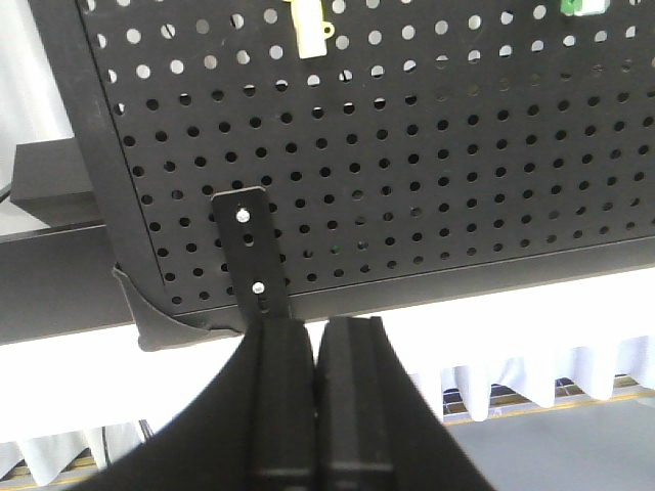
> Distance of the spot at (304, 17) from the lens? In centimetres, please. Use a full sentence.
Measured from the camera, the spot at (304, 17) is 21.9 cm away.
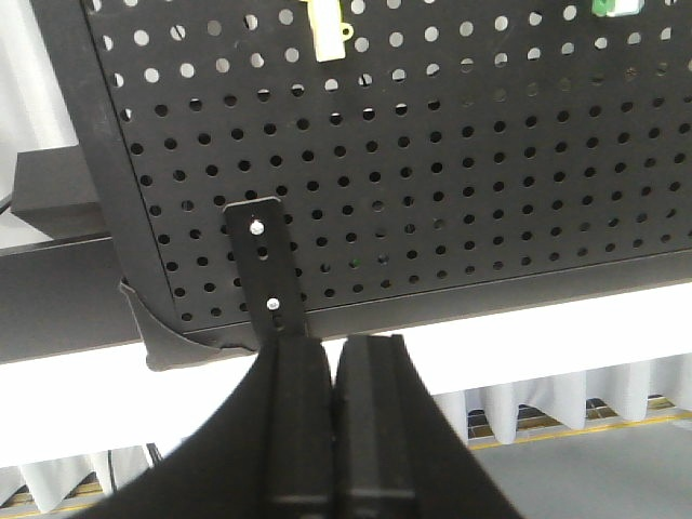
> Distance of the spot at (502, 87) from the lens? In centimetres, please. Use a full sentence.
Measured from the camera, the spot at (502, 87) is 25.6 cm away.
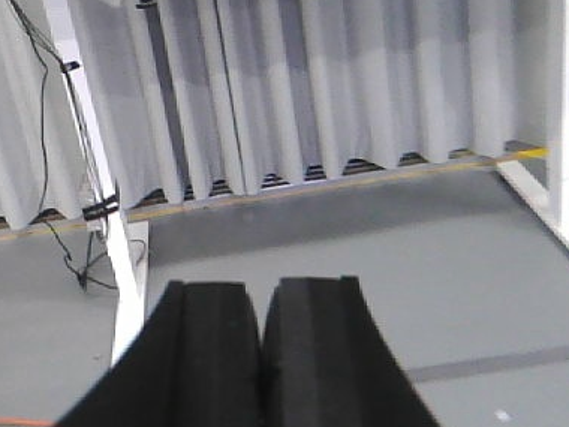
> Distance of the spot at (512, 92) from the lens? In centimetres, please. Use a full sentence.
Measured from the camera, the spot at (512, 92) is 212.2 cm away.
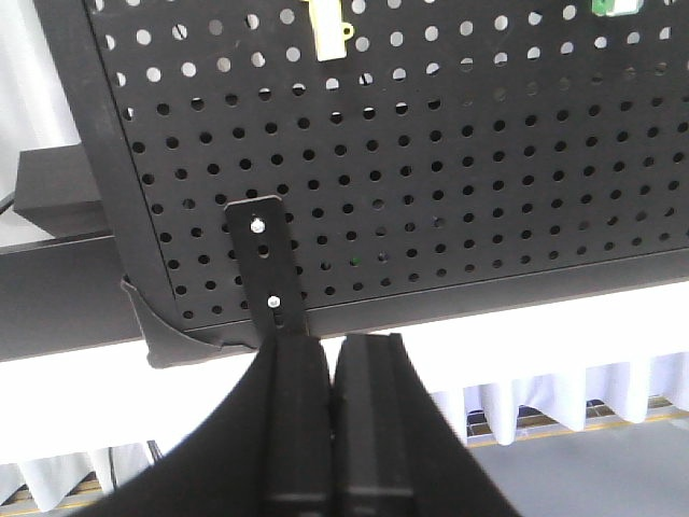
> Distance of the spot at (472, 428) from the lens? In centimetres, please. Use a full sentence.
Measured from the camera, the spot at (472, 428) is 127.9 cm away.
